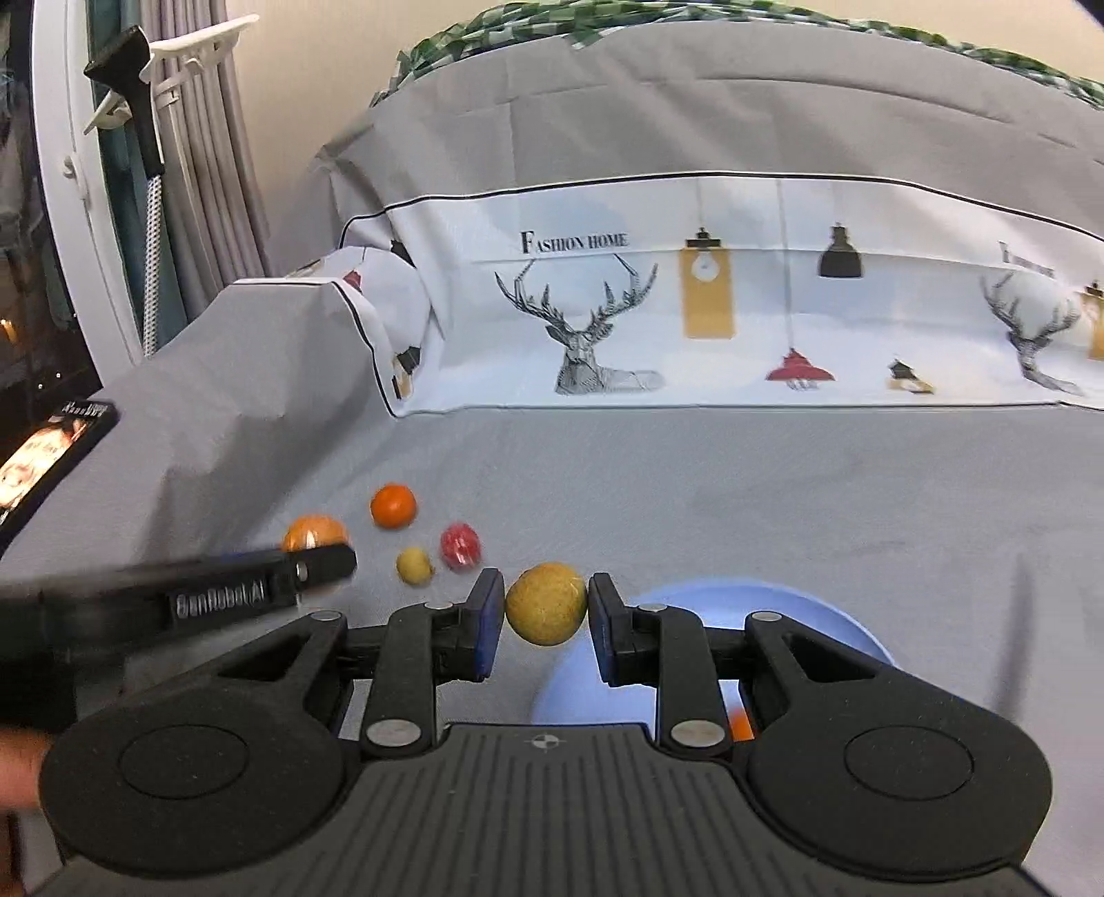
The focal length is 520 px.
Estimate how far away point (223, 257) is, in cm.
80.0
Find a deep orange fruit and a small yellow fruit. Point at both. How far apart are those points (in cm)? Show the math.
Deep orange fruit: pixel (392, 506), depth ~ 40.1 cm
Small yellow fruit: pixel (546, 602), depth ~ 13.2 cm
Difference across the image ~ 12.4 cm
Depth difference = 40.1 - 13.2 = 26.9 cm
Straight-line distance = sqrt(difference across the image**2 + depth difference**2) = sqrt(12.4**2 + 26.9**2) = 29.6 cm
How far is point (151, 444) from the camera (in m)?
0.283
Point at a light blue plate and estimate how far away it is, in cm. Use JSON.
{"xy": [577, 695], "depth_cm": 26.0}
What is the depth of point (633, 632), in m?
0.101
